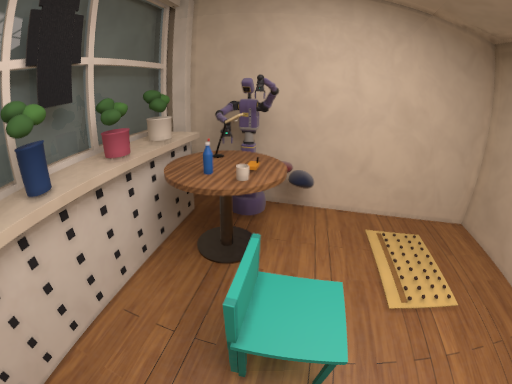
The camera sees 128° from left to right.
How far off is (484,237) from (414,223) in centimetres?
108.0

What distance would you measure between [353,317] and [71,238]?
1.848m

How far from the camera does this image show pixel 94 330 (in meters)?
1.040

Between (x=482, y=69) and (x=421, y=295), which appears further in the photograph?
(x=482, y=69)

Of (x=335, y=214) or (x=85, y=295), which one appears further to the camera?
(x=335, y=214)

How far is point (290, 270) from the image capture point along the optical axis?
177.1 cm

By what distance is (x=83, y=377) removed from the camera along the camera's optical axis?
2.357 feet

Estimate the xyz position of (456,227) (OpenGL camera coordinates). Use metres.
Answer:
(2.829, -0.501, -2.318)

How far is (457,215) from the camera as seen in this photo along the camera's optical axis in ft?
7.781

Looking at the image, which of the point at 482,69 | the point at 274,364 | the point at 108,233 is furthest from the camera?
the point at 482,69

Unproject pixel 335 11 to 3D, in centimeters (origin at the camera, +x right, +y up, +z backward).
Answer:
(87.0, 197.4, -184.3)

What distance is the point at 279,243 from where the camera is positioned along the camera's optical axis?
2109 millimetres

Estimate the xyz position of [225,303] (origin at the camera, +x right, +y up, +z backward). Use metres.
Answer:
(-0.100, -0.365, -0.683)

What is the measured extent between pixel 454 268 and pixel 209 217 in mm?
2738

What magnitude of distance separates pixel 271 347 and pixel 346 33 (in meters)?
2.772

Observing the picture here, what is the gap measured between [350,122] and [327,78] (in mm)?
552

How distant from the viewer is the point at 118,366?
867mm

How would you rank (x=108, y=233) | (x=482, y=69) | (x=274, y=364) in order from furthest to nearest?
(x=482, y=69)
(x=108, y=233)
(x=274, y=364)

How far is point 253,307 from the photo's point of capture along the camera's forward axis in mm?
958

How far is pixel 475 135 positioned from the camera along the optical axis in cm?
191.6

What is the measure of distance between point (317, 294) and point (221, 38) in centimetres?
268.7

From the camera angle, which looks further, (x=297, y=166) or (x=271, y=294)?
(x=297, y=166)

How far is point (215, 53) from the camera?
231.5 centimetres
